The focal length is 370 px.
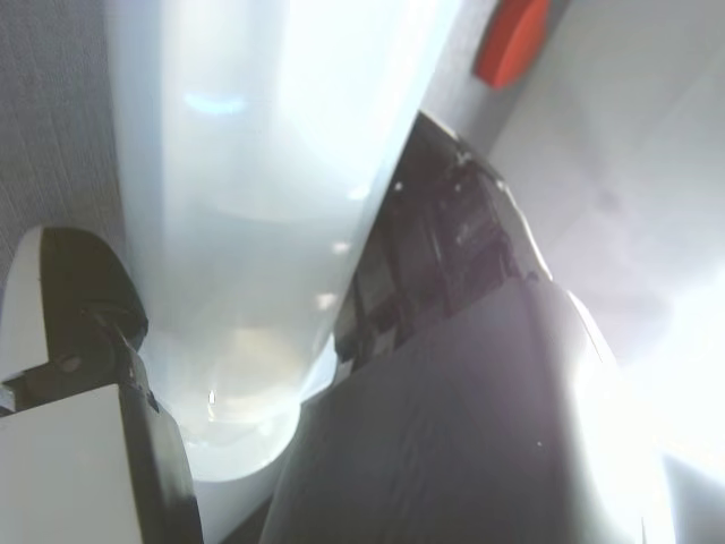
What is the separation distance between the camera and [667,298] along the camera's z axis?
0.328 m

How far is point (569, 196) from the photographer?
13.11 inches

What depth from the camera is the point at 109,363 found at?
7.0 centimetres

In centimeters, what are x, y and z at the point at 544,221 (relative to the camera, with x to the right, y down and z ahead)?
(15.4, -5.8, 35.2)

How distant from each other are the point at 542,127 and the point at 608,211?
0.316ft

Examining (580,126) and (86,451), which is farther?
(580,126)

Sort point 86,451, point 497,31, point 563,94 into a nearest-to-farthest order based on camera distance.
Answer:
point 86,451 → point 497,31 → point 563,94

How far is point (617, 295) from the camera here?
1.128 ft

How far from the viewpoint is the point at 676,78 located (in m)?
0.279

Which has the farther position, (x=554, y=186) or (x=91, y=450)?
(x=554, y=186)

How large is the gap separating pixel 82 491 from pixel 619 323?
1.335ft

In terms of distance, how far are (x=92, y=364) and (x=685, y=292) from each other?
40.7 centimetres

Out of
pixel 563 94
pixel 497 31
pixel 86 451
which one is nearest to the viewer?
pixel 86 451

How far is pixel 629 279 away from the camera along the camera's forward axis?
1.095 ft

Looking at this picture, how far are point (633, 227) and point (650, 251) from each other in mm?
26

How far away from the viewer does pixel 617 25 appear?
29.3cm

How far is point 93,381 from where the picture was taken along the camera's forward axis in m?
0.068

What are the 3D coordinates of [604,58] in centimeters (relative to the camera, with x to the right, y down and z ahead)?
(18.3, -18.6, 30.1)

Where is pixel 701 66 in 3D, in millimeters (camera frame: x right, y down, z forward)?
(241, -163, 270)

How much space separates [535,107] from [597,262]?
0.154m

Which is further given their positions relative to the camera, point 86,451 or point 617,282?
point 617,282

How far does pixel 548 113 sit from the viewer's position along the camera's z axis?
33.0 cm
